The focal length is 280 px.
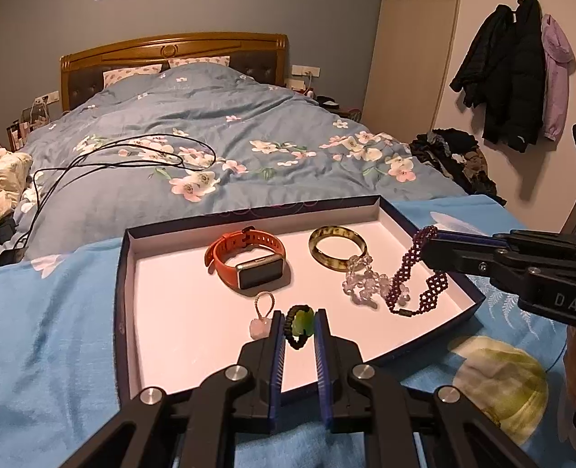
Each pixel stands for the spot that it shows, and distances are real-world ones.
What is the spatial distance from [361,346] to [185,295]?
0.150 metres

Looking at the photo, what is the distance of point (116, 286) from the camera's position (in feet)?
0.597

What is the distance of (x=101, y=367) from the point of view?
15.5 cm

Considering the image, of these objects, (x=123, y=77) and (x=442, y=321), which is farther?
(x=123, y=77)

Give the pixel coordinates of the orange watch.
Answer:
[246,259]

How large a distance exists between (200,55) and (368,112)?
1610 mm

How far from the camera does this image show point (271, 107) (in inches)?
47.13

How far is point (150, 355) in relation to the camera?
17.3cm

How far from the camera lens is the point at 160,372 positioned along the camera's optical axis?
16.4cm

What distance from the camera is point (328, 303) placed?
0.233 metres

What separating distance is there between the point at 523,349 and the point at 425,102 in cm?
206.9

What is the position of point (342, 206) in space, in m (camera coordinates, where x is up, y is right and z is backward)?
(0.033, 0.064, -0.326)

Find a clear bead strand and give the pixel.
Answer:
(362,283)

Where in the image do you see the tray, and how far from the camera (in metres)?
[126, 299], 0.194 metres

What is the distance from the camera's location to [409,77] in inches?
72.24

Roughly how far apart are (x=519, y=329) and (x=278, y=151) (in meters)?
0.743

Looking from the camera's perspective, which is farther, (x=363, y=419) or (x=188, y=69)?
(x=188, y=69)

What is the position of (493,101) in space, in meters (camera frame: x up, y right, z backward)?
(0.732, 1.090, -1.072)

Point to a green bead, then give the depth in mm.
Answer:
(302, 322), 122 mm

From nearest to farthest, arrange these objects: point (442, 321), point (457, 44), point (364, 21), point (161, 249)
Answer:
1. point (442, 321)
2. point (161, 249)
3. point (457, 44)
4. point (364, 21)

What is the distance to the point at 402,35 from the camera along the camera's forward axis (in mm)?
1738

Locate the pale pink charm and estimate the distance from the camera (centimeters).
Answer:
[261,326], 19.6 centimeters

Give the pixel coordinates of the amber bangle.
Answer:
[338, 246]
